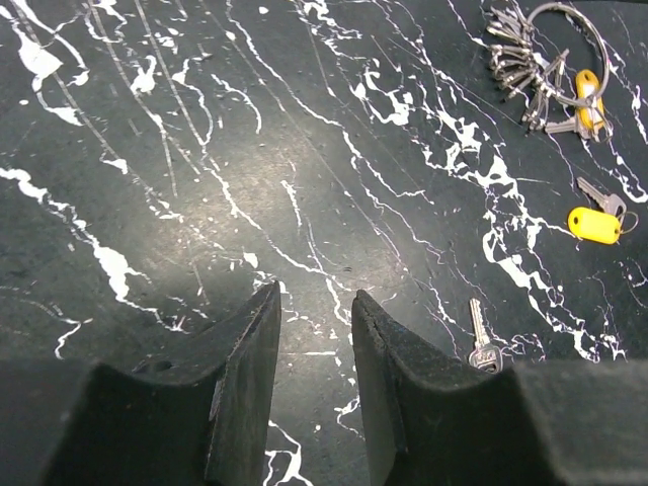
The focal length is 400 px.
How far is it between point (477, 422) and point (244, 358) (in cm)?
5.6

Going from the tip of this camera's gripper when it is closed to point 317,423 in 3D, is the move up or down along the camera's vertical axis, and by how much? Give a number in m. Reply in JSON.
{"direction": "down", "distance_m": 0.081}

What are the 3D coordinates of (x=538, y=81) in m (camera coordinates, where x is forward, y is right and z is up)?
(0.287, 0.162, 0.120)

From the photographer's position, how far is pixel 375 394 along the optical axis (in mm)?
84

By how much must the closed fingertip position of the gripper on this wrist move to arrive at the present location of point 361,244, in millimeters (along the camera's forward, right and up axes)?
(90, 29, 20)

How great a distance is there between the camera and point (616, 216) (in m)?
0.308

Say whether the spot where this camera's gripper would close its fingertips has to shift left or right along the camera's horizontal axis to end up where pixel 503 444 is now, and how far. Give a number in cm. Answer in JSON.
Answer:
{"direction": "right", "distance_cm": 1.8}

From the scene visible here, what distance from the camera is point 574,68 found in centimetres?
30.8

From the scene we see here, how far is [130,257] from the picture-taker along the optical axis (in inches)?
7.84

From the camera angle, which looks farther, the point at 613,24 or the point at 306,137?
the point at 613,24

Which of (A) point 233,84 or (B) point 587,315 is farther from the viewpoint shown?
(B) point 587,315

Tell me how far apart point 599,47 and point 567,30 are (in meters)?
0.033

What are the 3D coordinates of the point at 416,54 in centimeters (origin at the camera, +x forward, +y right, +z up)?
(26.2, 6.6, 12.8)

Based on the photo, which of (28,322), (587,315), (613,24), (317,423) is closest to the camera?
(28,322)

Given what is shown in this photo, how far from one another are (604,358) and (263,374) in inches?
11.68

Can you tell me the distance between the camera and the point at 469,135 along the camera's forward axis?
10.63 inches

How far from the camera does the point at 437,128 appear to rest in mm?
263

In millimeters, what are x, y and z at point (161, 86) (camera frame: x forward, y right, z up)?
(211, -83, 85)

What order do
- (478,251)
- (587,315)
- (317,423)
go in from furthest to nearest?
(587,315) > (478,251) > (317,423)

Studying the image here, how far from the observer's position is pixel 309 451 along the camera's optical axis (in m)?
0.219

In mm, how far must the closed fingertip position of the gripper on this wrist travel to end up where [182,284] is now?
88

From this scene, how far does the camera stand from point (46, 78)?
0.636ft

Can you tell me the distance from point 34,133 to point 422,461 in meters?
0.220

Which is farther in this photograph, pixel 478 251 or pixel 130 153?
pixel 478 251

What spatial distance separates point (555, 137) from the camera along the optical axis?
29.5 cm

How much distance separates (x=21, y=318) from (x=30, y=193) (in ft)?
0.194

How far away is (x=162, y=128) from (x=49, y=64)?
0.060 metres
